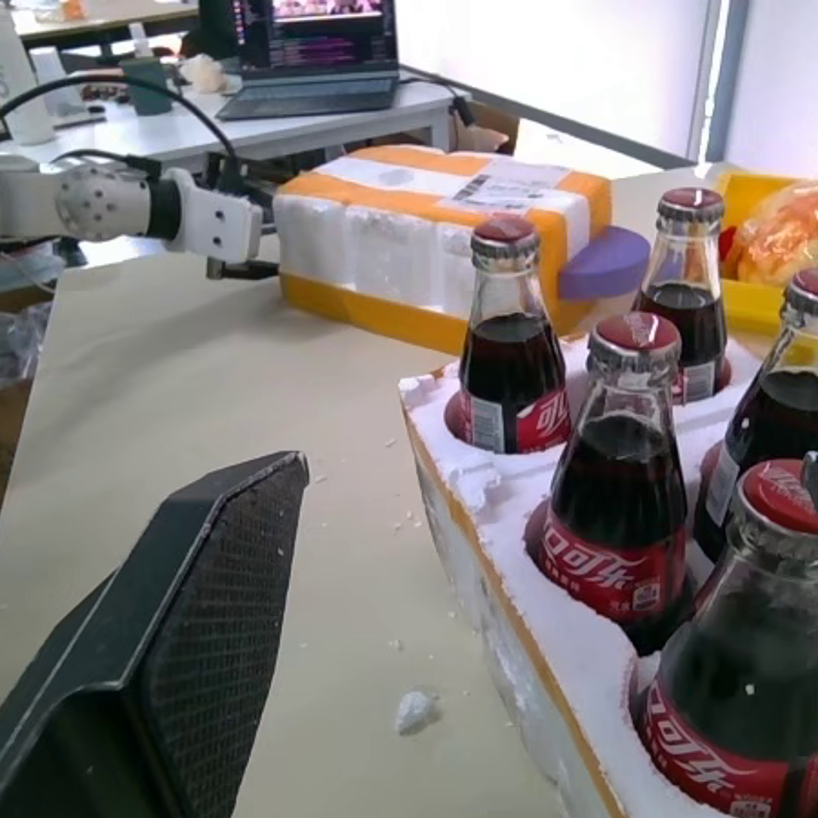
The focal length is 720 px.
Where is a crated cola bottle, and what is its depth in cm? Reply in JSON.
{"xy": [508, 409], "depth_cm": 30.6}
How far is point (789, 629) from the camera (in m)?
0.164
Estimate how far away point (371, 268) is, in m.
0.565
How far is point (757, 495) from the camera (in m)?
0.160
